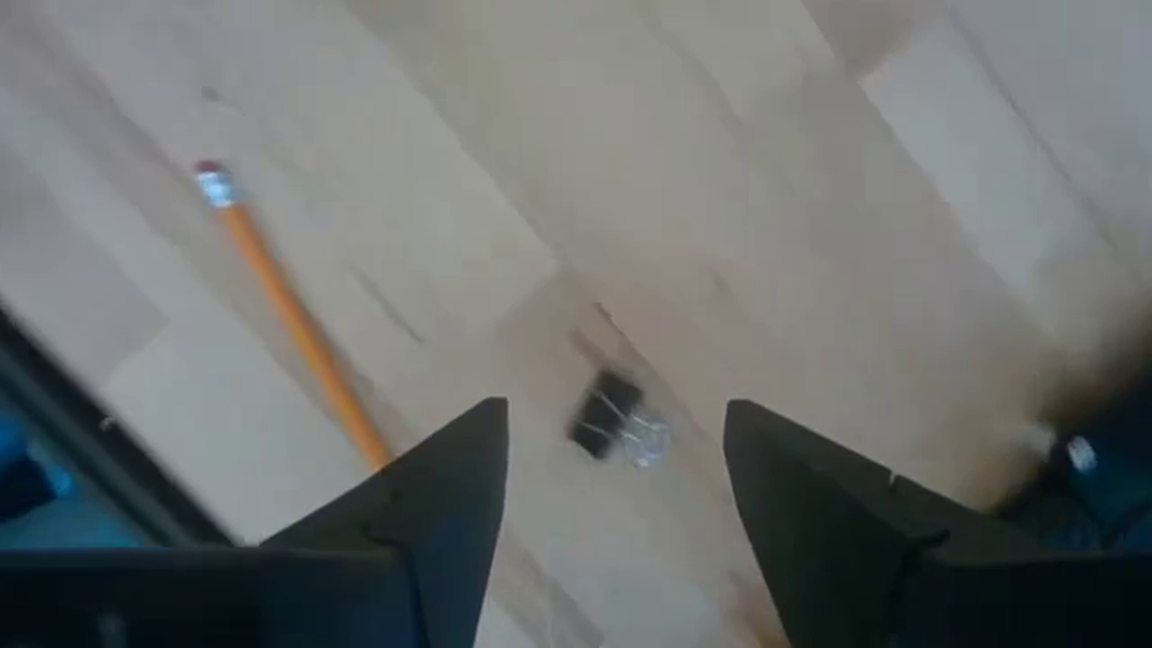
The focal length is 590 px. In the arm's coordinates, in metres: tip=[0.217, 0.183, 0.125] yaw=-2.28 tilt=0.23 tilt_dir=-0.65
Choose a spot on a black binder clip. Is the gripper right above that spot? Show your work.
Black binder clip: at (611, 423)
Going straight down, the gripper lands at: (602, 324)
Error right in the picture ≈ 0.004 m
Error up in the picture ≈ -0.043 m
Picture right, in the arm's axes = (cos(yaw), sin(yaw)) = (cos(-2.28), sin(-2.28)) = (-0.651, -0.759)
Picture up, in the arm's axes = (-sin(yaw), cos(yaw)) = (0.759, -0.651)
Move = error right × picture right + error up × picture up = 0.004 × (-0.651, -0.759) + (-0.043) × (0.759, -0.651) = (-0.035, 0.025) m
Goal = tip + move = (0.217, 0.183) + (-0.035, 0.025) = (0.182, 0.208) m
Distance to move = √((-0.035)² + 0.025²) = 0.043 m
Lined up (within 0.02 m)? 0.043 ≥ 0.02, so no
